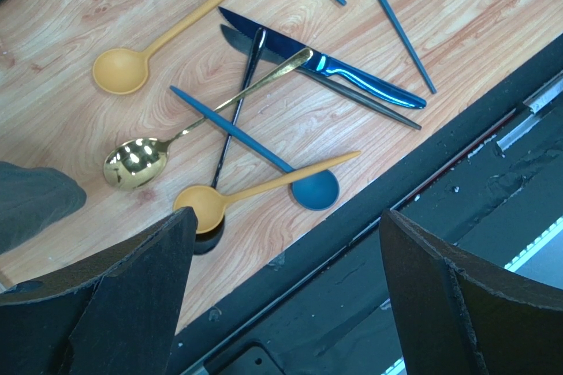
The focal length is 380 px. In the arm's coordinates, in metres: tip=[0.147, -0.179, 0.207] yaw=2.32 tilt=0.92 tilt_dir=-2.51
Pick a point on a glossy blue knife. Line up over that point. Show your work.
Glossy blue knife: pixel (331, 68)
Where the gripper would land: (254, 198)
Offset right in the picture ~ 0.070 m
Offset up in the picture ~ 0.122 m
Picture right, in the arm's axes = (cos(yaw), sin(yaw)) = (cos(2.32), sin(2.32)) = (-0.681, 0.732)
Picture up, in the arm's axes = (-sin(yaw), cos(yaw)) = (-0.732, -0.681)
Move = offset right * picture right + offset up * picture up = 0.070 * (-0.681, 0.732) + 0.122 * (-0.732, -0.681) = (-0.137, -0.032) m
New position = tip + move = (0.147, -0.179) + (-0.137, -0.032) = (0.010, -0.211) m
Length of the move = sqrt((-0.137)**2 + (-0.032)**2) = 0.141 m
Lined up to begin with (within 0.02 m)? 0.141 >= 0.02, so no
